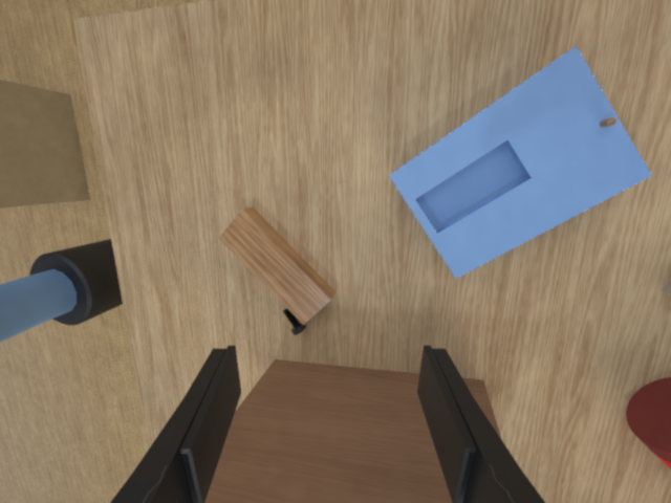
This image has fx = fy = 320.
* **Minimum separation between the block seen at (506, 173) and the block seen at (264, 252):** 0.105m
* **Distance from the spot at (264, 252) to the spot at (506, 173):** 0.204m
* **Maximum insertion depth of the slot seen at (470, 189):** 0.012m
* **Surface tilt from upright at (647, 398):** 0°
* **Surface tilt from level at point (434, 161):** 0°
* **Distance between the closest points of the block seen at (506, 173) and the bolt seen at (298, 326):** 0.150m
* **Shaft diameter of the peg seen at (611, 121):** 0.004m
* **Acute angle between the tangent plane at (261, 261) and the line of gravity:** 90°
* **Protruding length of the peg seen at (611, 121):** 0.008m
